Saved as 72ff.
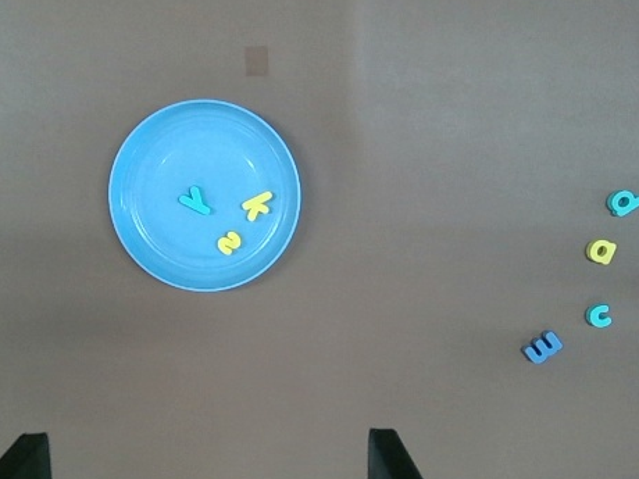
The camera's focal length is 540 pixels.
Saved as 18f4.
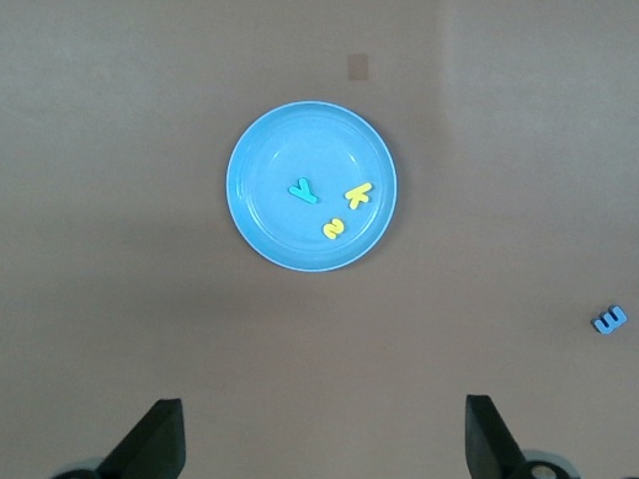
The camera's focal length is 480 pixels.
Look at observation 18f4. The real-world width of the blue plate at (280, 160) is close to 19.8 cm.
